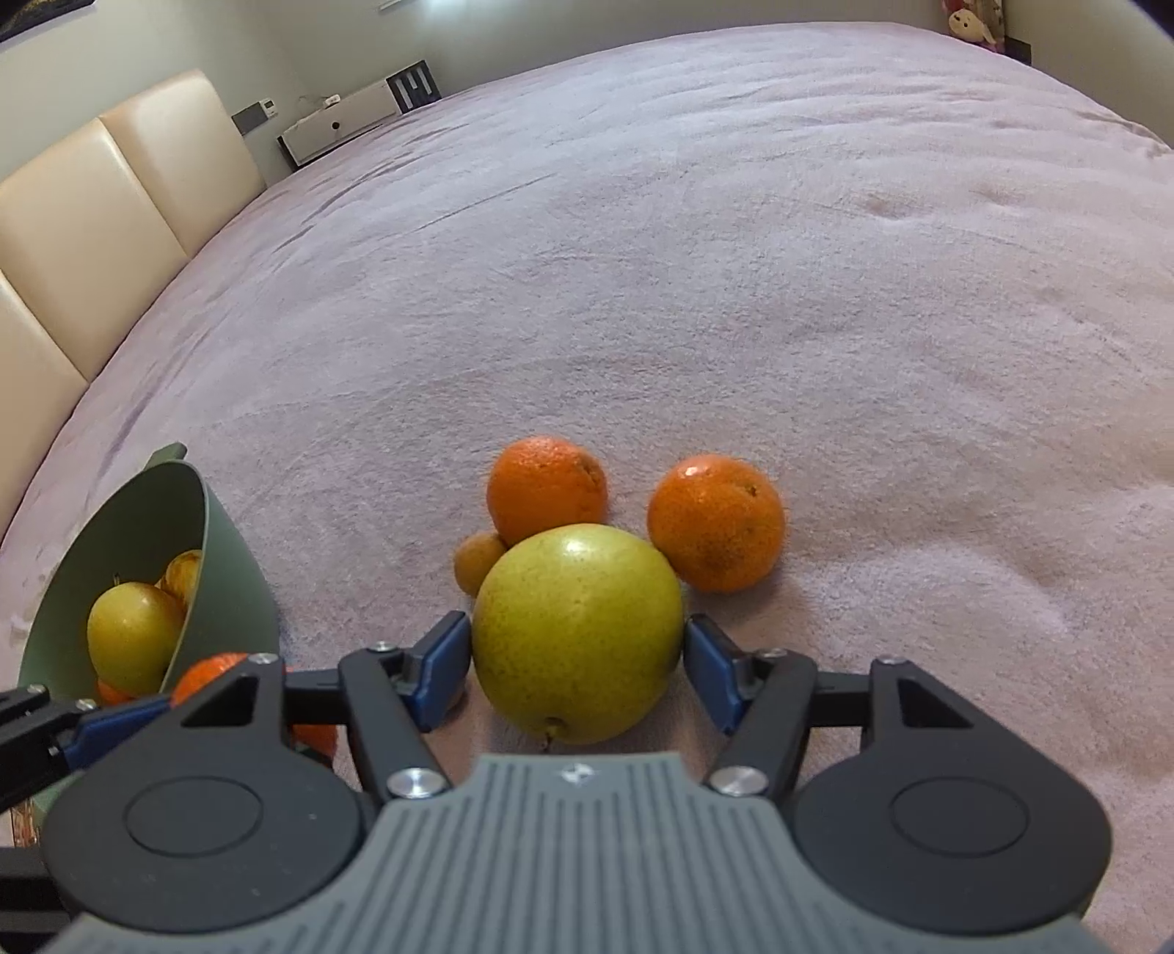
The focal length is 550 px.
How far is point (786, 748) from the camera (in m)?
0.065
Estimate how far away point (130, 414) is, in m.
0.531
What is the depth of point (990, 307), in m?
0.215
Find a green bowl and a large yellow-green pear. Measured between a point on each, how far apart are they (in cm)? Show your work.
Green bowl: pixel (227, 543), depth ≈ 19.7 cm
Large yellow-green pear: pixel (577, 630), depth ≈ 12.3 cm
Offset across the image ≈ 14.8 cm
Depth offset = 19.7 - 12.3 = 7.4 cm
Total distance = √(offset across the image² + depth offset²) = √(14.8² + 7.4²) = 16.5 cm
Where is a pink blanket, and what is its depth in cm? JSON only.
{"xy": [734, 257], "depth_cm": 30.0}
